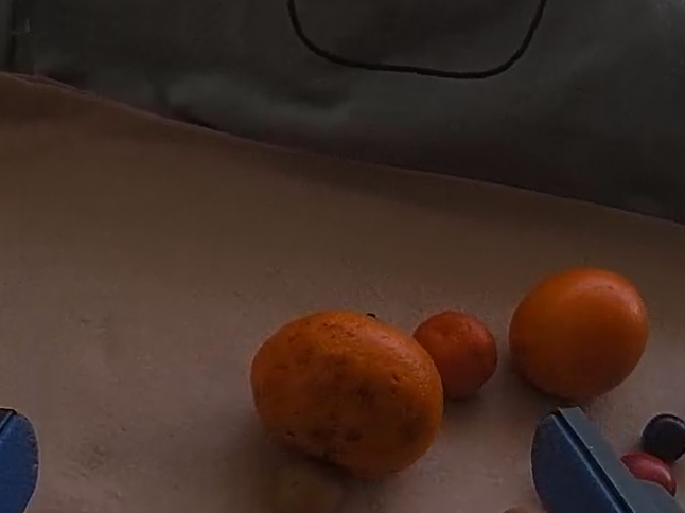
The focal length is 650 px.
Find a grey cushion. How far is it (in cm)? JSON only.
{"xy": [660, 99], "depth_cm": 37.8}
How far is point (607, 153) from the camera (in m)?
0.402
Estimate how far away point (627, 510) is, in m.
0.075
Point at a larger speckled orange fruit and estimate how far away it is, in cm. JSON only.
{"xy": [341, 386], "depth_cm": 21.2}
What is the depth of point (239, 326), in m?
0.301
